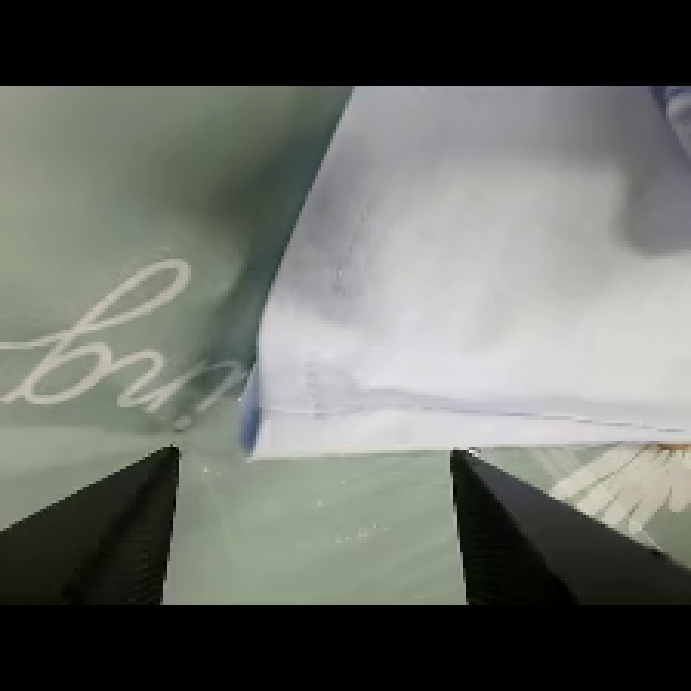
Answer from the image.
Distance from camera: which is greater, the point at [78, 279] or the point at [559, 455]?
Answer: the point at [559, 455]
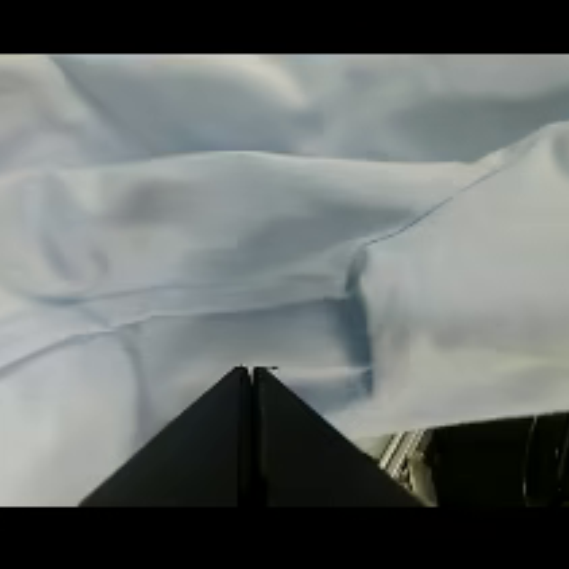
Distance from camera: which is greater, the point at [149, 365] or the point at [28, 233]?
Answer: the point at [149, 365]
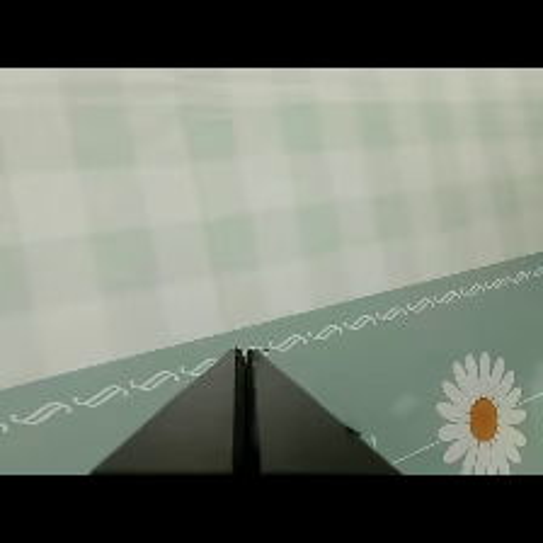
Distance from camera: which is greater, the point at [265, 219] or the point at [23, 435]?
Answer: the point at [265, 219]
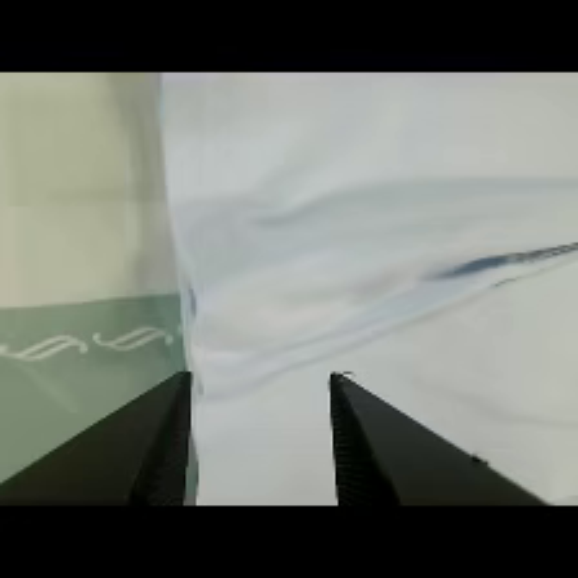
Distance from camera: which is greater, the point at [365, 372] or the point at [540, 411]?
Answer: the point at [540, 411]
